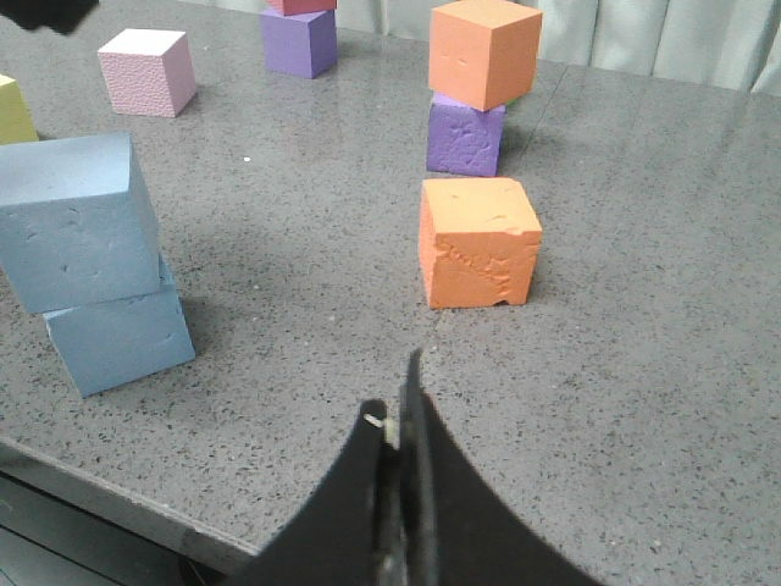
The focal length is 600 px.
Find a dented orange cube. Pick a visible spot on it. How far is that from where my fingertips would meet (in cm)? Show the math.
Where the fingertips would meet: pixel (402, 443), depth ~ 11.7 cm
Dented orange cube: pixel (483, 43), depth ~ 43.3 cm
Ahead = object depth - fingertip depth = 43.3 - 11.7 = 31.6 cm
Right of the fingertips ~ 6.7 cm
Down from the fingertips ~ -20.1 cm
Straight-line distance = sqrt(ahead**2 + right**2 + down**2) = sqrt(31.6**2 + 6.7**2 + (-20.1)**2) = 38.0 cm
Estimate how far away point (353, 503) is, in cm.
7.8
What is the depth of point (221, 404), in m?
0.32
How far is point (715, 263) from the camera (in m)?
0.42
